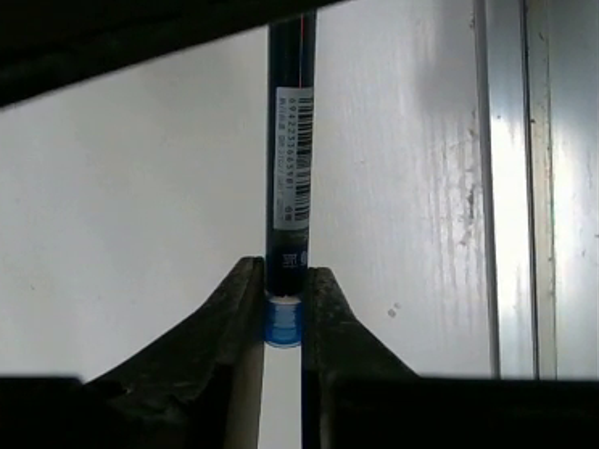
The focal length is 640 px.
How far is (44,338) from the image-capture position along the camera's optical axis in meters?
0.392

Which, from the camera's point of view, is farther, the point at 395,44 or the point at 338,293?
the point at 395,44

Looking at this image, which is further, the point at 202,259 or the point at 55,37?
the point at 202,259

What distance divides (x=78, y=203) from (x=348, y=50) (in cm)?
17.2

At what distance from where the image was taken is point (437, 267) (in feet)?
0.942

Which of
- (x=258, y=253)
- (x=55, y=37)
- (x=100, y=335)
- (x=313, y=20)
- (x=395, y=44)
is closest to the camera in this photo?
(x=55, y=37)

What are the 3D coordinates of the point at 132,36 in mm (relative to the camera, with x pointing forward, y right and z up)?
(65, -17, 20)

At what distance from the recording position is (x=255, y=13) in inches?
2.73

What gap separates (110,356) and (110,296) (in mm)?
41

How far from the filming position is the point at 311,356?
3.54 inches

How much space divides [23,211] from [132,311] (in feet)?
0.275

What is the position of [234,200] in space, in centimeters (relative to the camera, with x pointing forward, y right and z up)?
(30.9, -3.2, 1.2)

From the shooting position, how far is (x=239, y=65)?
0.281 meters

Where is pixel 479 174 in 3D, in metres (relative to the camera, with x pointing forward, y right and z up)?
(0.265, 0.076, 0.021)

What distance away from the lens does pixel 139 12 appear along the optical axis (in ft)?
0.212

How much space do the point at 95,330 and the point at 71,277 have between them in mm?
35

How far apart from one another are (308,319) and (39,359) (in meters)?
0.344

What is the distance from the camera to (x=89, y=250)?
13.86 inches

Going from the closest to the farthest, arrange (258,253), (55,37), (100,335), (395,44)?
(55,37)
(395,44)
(258,253)
(100,335)

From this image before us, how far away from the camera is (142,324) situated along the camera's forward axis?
0.359 meters

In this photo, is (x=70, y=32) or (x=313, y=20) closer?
(x=70, y=32)

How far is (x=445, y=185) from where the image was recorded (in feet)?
0.890
